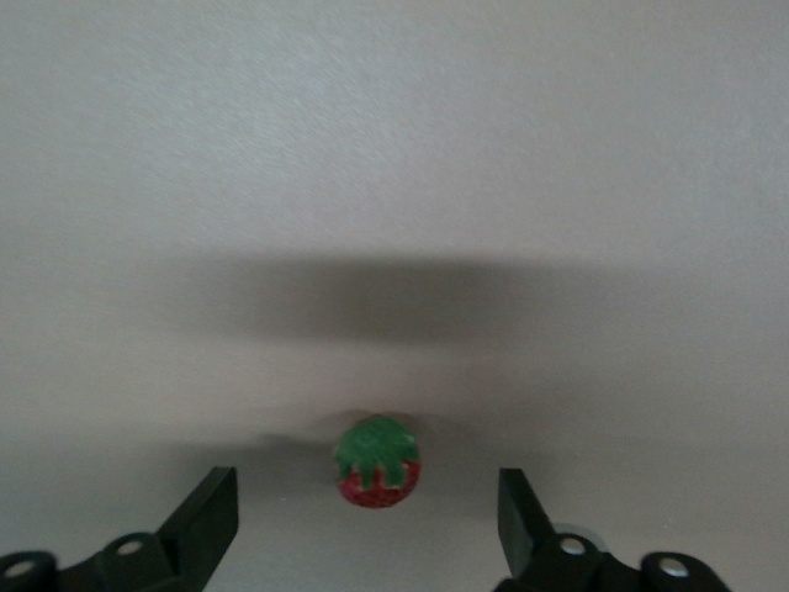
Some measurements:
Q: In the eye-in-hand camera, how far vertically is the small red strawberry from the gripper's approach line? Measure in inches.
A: In the gripper's frame, the small red strawberry sits relative to its pointing line, up or down, at 0.4 inches up.
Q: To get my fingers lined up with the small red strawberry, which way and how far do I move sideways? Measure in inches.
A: The arm's lateral step to align the jaws with the small red strawberry is 0.1 inches right.
